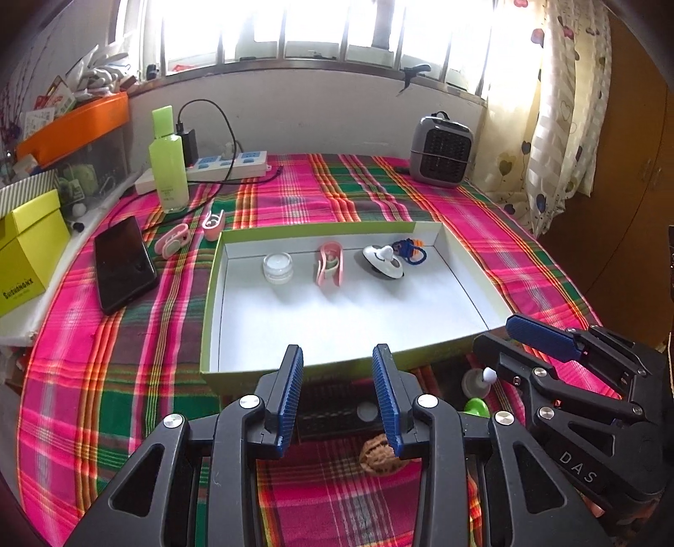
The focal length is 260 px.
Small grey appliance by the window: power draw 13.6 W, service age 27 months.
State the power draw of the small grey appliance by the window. The small grey appliance draws 13.6 W.
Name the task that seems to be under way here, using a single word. Sorting
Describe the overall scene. A table with a bright pink and green plaid cloth stands by a barred window, with a shallow green-edged white box holding a few small items in the middle. Around the box are a phone, a green bottle, a power strip and a small grey appliance. Black gripper arms with blue pads reach in from the bottom and right.
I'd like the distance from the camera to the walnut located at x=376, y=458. The walnut located at x=376, y=458 appears at a camera distance of 11.9 cm.
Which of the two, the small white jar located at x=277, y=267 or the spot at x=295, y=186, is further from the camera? Of the small white jar located at x=277, y=267 and the spot at x=295, y=186, the more remote from the camera is the spot at x=295, y=186.
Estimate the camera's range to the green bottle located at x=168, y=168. In camera coordinates, the green bottle located at x=168, y=168 has a depth of 26.5 cm.
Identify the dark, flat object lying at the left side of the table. It is a black smartphone.
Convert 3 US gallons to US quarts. 12 US quarts
